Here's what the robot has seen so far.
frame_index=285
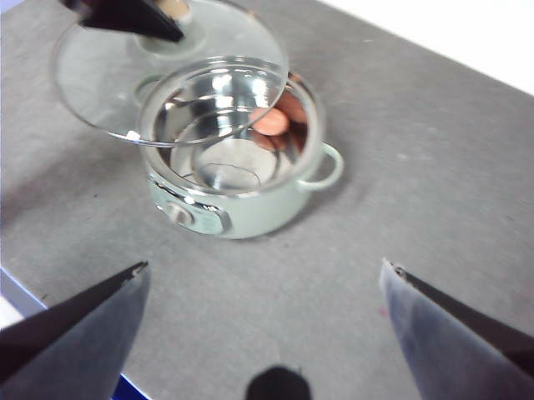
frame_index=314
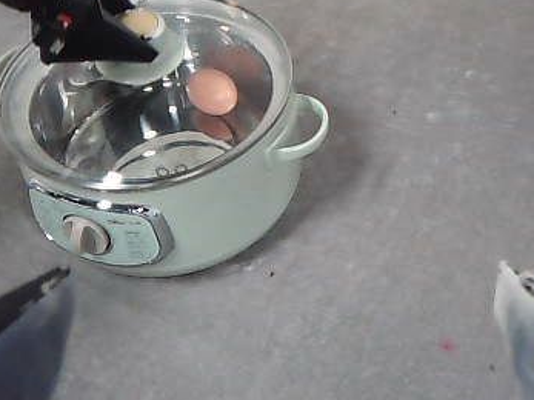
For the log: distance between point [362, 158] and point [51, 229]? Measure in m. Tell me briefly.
About 0.298 metres, straight-line.
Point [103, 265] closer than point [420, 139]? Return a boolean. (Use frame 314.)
True
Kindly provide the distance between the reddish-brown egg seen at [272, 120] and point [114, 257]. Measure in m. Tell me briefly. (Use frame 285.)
Just about 0.296 metres.
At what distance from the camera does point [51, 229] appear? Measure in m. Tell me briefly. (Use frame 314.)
It's about 0.572 metres away.
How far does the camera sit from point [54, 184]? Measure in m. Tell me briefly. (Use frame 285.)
It's 0.577 metres away.
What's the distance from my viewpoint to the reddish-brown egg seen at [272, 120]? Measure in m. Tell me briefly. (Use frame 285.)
The depth is 0.556 metres.
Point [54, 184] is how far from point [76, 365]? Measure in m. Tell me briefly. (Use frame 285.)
Best guess: 0.573 metres.
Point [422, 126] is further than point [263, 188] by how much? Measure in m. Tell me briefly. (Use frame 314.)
That's about 0.138 metres.
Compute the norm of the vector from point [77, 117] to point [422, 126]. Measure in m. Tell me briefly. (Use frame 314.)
Approximately 0.340 metres.
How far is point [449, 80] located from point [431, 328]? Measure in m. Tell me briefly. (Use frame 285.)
0.725 metres
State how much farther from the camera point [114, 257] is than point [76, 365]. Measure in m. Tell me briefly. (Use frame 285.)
0.439 metres, approximately.
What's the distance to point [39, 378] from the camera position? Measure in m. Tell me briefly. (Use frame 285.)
I'd say 0.074 metres.
